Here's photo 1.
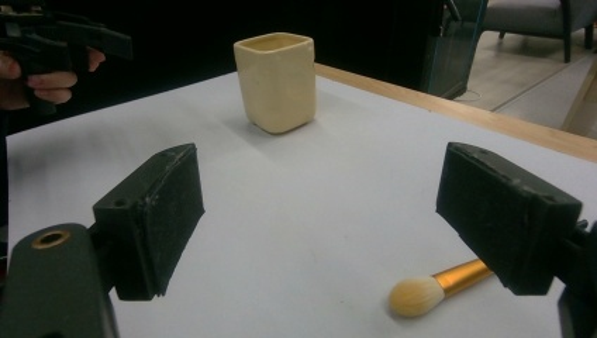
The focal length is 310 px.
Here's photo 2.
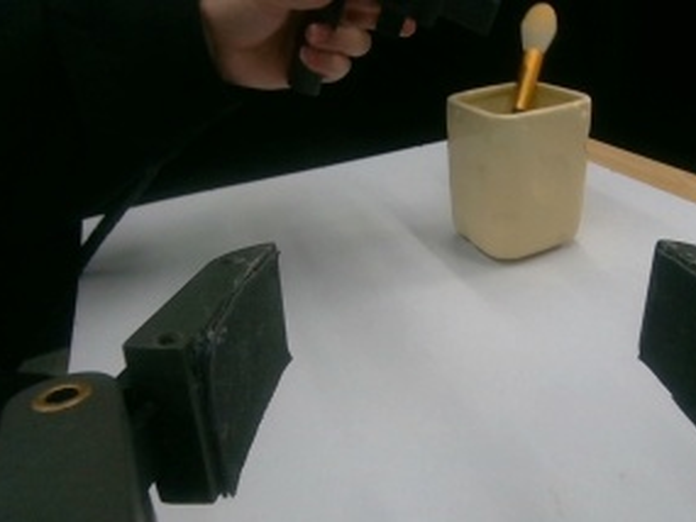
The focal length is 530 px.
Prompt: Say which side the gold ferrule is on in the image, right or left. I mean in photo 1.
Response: right

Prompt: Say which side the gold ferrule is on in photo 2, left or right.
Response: right

